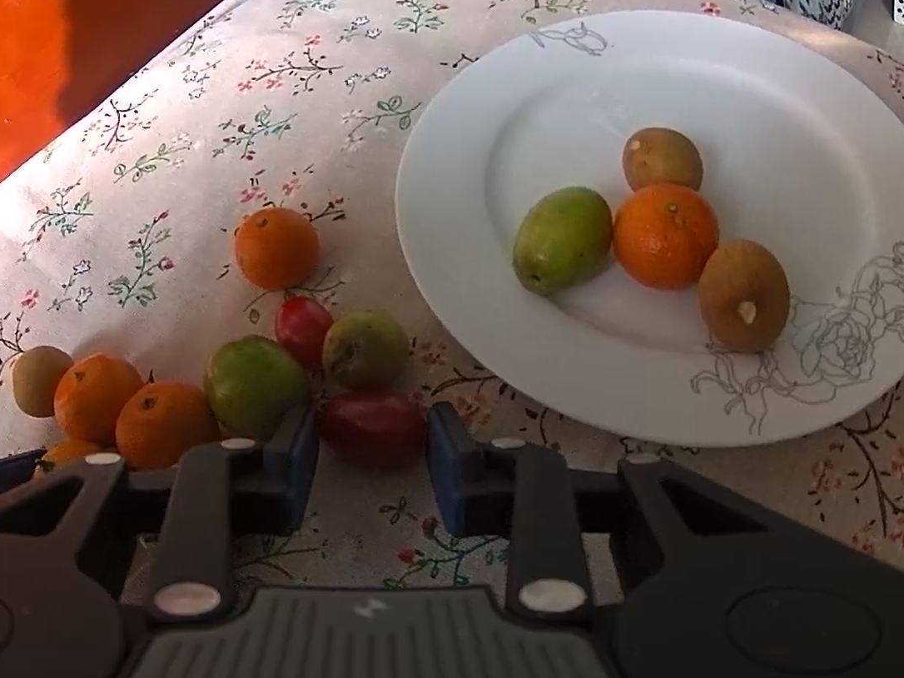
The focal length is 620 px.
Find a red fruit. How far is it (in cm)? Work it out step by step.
Pixel: (379, 431)
Edges: (372, 391), (372, 468)
Size in the image = 468 - 391 = 77 px
Physical size: about 2.1 cm
Depth = focal length * physical size / size in the image = 620 * 2.1 / 77 = 16.9 cm
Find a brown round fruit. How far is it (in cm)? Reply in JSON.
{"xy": [744, 284], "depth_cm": 14.2}
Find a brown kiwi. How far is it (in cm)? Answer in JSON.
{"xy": [37, 371], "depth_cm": 19.9}
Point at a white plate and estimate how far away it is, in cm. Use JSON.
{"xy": [814, 171], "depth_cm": 18.5}
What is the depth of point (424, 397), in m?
0.18
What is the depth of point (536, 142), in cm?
23.0
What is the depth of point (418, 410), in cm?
16.5
